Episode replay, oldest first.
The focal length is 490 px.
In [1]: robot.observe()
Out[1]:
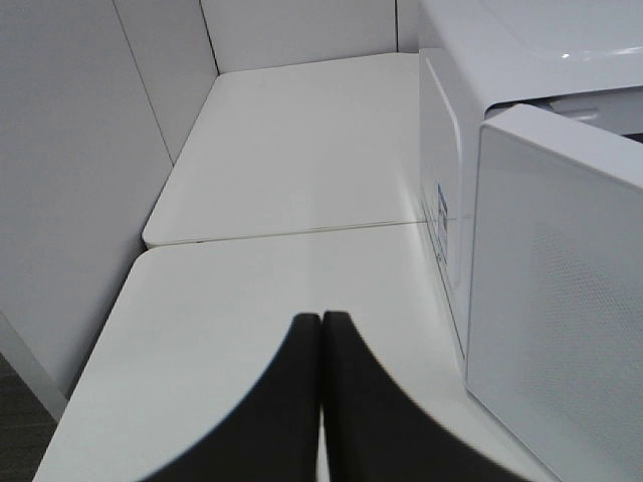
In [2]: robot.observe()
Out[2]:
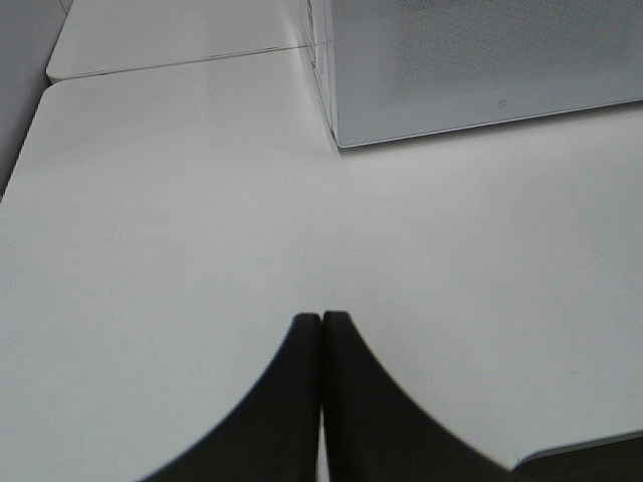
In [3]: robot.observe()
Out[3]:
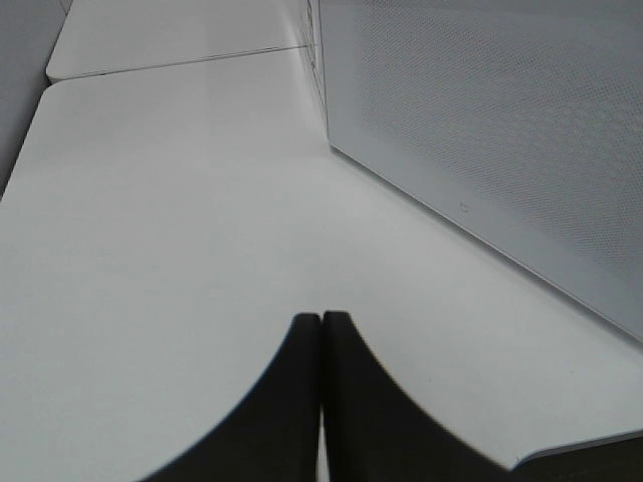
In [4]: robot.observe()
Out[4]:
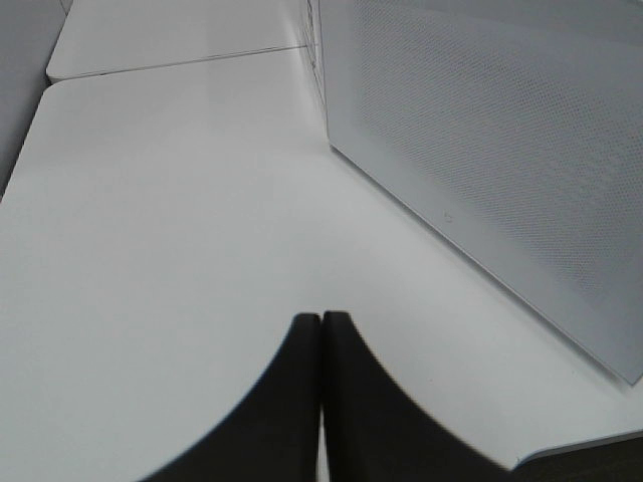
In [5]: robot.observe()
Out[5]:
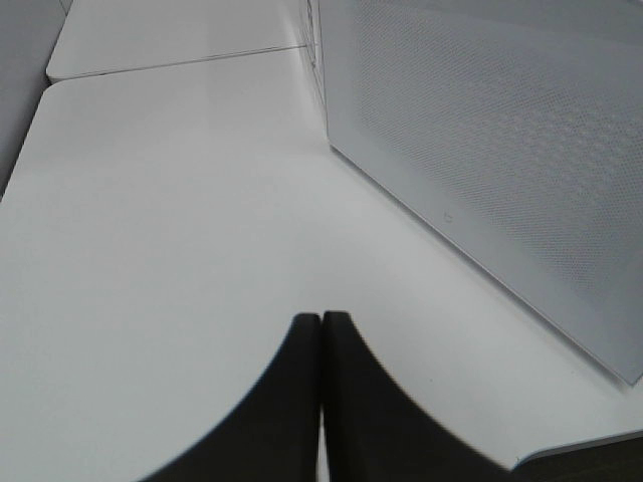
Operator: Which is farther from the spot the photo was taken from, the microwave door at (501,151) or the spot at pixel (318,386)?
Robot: The farther one is the microwave door at (501,151).
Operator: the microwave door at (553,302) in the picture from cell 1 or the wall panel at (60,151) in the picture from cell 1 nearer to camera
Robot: The microwave door, by the look of it.
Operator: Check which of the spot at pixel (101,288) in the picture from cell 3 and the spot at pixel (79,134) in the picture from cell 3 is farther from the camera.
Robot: The spot at pixel (79,134) in the picture from cell 3 is deeper.
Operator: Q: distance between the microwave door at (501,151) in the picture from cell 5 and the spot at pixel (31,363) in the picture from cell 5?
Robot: My estimate is 0.401 m.
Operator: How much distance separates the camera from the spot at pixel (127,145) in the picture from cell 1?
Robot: 0.681 m, roughly.
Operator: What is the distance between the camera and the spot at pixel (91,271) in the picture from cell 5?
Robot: I'd say 0.469 m.
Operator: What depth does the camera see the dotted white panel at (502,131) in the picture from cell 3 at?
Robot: 0.326 m, roughly.
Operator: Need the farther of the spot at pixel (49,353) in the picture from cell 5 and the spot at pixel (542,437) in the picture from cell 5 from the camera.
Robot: the spot at pixel (49,353) in the picture from cell 5
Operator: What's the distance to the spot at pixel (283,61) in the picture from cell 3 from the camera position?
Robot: It's roughly 0.690 m from the lens.
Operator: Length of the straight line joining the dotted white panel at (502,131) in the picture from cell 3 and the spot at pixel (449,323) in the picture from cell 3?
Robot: It's about 0.160 m.
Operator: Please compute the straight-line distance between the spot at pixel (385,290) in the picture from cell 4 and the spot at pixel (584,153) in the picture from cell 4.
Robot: Best guess: 0.197 m.
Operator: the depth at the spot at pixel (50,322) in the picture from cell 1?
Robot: Depth: 0.487 m.
